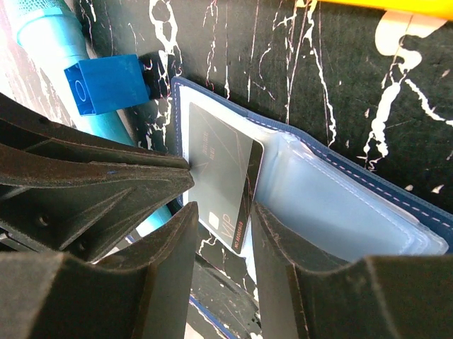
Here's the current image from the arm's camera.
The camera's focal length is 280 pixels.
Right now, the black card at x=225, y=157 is 28 mm from the gripper tips.
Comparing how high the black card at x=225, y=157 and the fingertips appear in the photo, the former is higher.
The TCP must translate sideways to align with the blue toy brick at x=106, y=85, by 73 mm left.
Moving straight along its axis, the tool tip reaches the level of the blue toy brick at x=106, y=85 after 70 mm.
